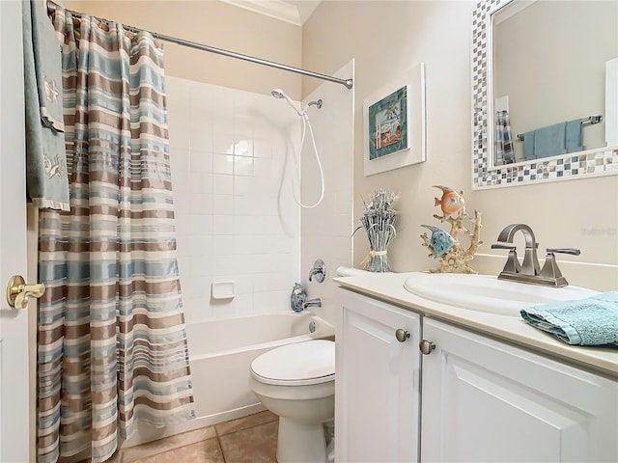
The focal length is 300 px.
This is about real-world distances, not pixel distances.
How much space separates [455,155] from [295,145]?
144 centimetres

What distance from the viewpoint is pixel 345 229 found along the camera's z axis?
71.4 inches

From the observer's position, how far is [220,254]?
6.93 ft

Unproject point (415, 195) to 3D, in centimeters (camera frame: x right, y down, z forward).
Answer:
(47, -16, 131)

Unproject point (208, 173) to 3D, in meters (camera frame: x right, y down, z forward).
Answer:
(-0.70, -0.40, 2.07)

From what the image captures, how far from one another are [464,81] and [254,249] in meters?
1.64

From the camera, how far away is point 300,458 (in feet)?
4.20

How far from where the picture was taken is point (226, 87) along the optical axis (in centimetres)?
211

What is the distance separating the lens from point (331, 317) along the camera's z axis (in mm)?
1874

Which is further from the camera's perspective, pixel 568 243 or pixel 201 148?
pixel 201 148

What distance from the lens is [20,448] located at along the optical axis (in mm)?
687

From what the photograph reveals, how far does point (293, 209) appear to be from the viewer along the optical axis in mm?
2361

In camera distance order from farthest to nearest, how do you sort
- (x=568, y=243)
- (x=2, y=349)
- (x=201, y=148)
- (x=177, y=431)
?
(x=201, y=148), (x=177, y=431), (x=568, y=243), (x=2, y=349)

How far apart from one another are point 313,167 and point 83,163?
1349 mm

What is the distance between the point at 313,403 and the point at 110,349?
0.88 m

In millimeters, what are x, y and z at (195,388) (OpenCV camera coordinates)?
(-605, 837, 1598)

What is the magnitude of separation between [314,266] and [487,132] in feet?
4.50

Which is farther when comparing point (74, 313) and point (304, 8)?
point (304, 8)

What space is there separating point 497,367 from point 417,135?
999 millimetres

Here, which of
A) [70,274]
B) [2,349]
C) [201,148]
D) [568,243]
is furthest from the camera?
[201,148]

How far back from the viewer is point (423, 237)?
113 centimetres

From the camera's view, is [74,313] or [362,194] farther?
[362,194]

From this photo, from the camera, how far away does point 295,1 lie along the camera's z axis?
7.20 ft
